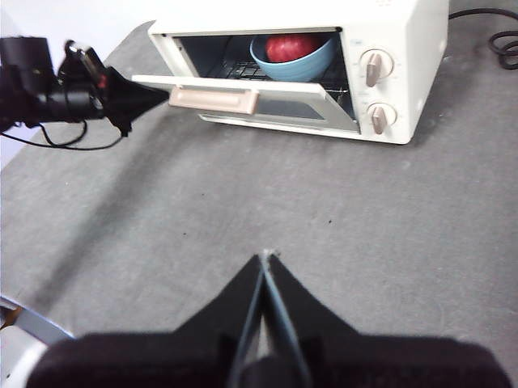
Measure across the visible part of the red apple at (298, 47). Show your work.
Actual span: about 6.8 cm
Opposite edges: (265, 50), (318, 46)
Apparent span = sqrt((318 - 265)^2 + (50 - 46)^2) = 53 px
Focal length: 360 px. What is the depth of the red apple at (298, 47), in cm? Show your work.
Distance from the camera = focal length * actual span / apparent span = 360 * 6.8 / 53 = 46.2 cm
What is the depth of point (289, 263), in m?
0.463
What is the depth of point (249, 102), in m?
0.457
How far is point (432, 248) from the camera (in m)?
0.416
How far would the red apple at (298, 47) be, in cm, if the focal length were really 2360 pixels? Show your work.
Distance from the camera = focal length * actual span / apparent span = 2360 * 6.8 / 53 = 302.8 cm
